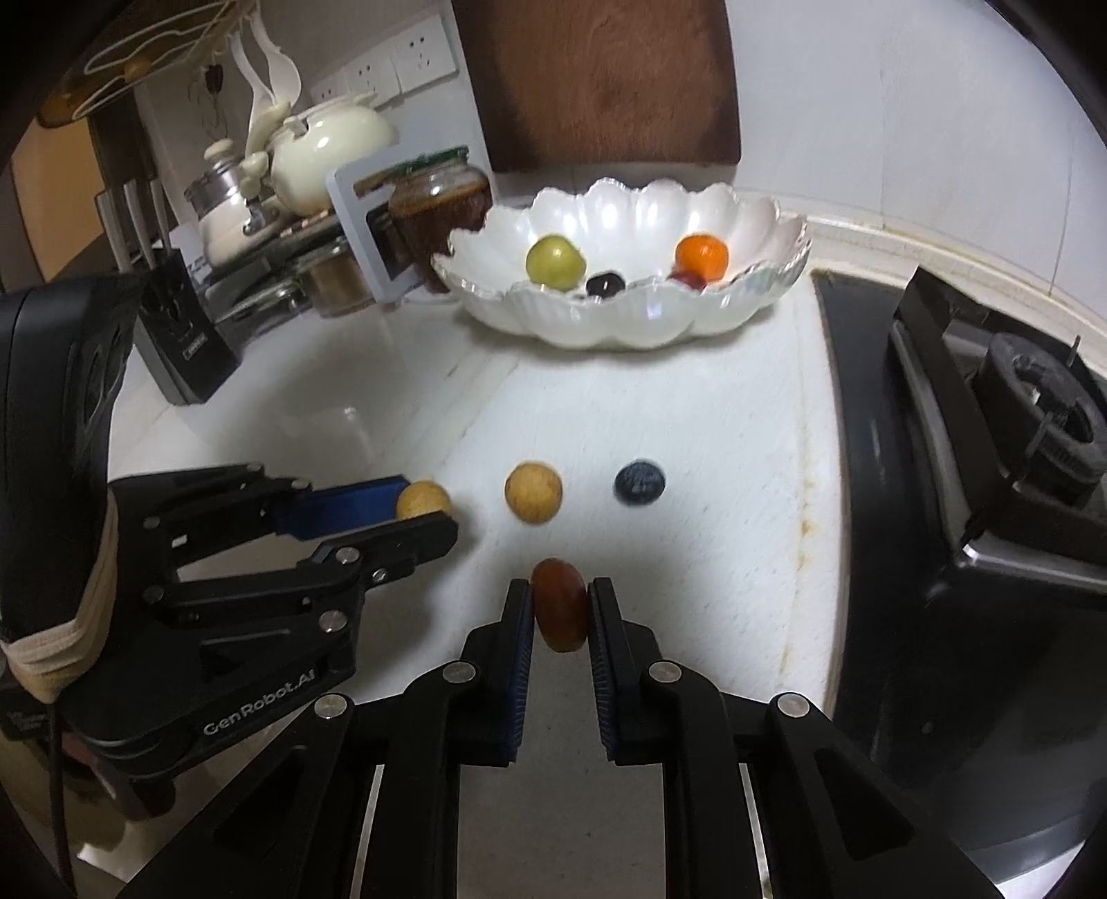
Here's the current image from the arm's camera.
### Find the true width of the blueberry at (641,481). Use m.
Close to 0.023 meters.

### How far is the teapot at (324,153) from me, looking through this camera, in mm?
Somewhere near 300 millimeters.

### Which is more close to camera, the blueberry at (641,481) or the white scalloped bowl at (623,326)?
The blueberry is the nearer one.

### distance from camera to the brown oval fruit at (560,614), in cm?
The camera is 11.1 centimeters from the brown oval fruit at (560,614).

